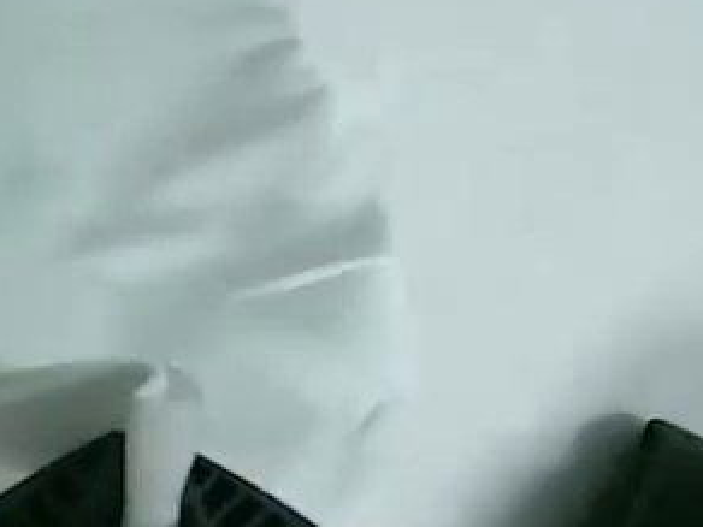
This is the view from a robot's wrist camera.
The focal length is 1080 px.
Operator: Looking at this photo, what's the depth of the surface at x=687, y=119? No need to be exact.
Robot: Its depth is about 0.31 m.
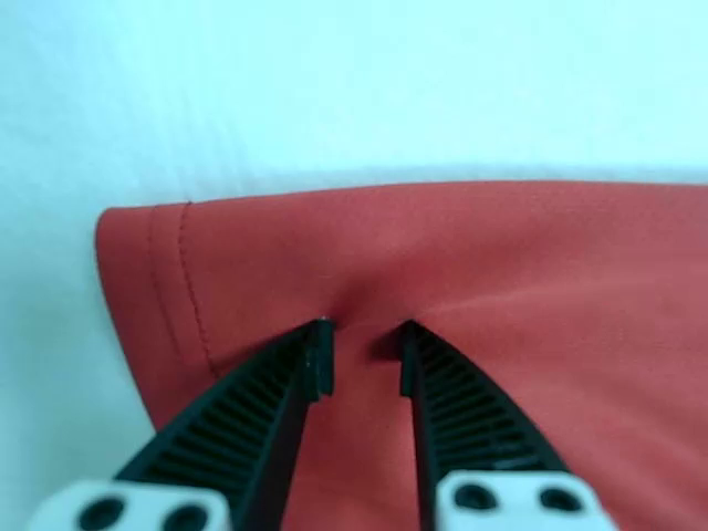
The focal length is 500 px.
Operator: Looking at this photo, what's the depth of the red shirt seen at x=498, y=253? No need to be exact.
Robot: Its depth is about 0.13 m.
